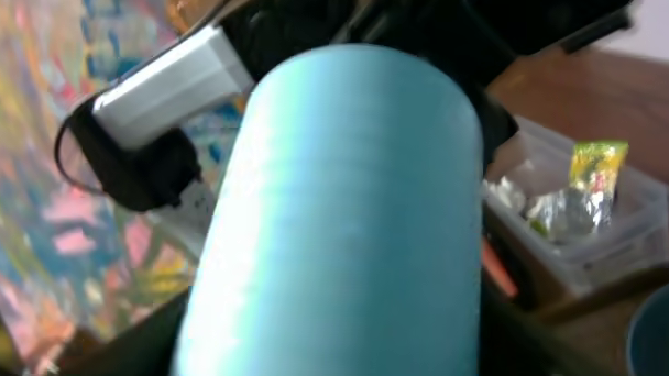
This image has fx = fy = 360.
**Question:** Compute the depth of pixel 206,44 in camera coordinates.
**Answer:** 10.1 in

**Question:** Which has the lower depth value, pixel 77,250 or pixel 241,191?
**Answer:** pixel 241,191

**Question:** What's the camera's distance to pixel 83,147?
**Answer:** 13.8 in

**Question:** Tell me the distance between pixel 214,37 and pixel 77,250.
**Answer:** 51.3 in

